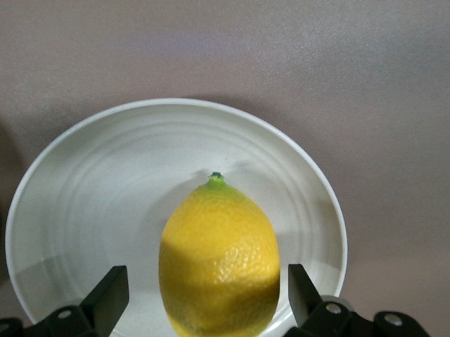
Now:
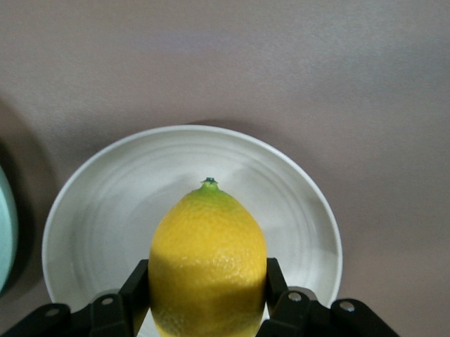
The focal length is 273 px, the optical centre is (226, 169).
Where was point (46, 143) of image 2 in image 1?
[10, 121]
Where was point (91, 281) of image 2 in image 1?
[67, 278]
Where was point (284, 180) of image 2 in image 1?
[284, 164]
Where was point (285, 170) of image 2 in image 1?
[285, 153]
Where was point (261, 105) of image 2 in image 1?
[259, 79]
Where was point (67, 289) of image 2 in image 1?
[38, 287]
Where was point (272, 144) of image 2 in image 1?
[270, 125]
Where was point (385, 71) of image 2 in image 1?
[401, 40]
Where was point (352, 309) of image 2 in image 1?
on the gripper
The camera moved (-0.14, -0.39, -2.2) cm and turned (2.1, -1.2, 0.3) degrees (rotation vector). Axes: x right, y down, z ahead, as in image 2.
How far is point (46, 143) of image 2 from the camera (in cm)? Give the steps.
In image 1: (10, 121)
Lens distortion: small
Corrected for the turn = (10, 121) rotated by (-2.1, 1.2, -0.3) degrees = (20, 133)
Disparity in x = 20 − 46 = -26 px
Pixels from centre = 20 − 226 = -206 px
Depth = (focal length × move right − pixels from centre × move ahead) ÷ disparity = (273 × (-0.14) − (-206) × (-2.2)) ÷ (-26) = (-38.22 − 453.2) ÷ (-26) = -491.42 ÷ (-26) = 18.9 cm
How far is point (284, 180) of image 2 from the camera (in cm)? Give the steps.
In image 1: (284, 164)
Lens distortion: small
Corrected for the turn = (284, 164) rotated by (-2.1, 1.2, -0.3) degrees = (290, 174)
Disparity in x = 290 − 284 = 6 px, too small to triangulate
Depth by eye ≈ 17.8 cm
